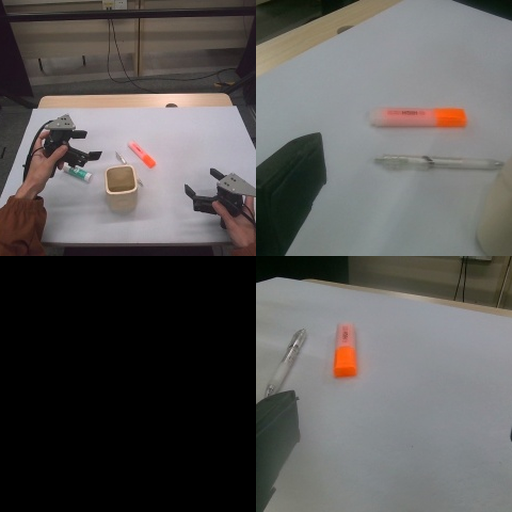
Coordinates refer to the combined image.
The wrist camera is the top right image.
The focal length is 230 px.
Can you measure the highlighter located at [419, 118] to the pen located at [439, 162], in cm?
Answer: Best guess: 6.0 cm.
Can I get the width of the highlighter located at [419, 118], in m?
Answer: The highlighter located at [419, 118]: about 0.023 m.
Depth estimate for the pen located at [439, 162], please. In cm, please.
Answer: Somewhere near 25.0 cm.
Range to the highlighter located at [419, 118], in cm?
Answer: Maybe 28.0 cm.
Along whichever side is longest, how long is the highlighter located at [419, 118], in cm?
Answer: 11.8 cm.
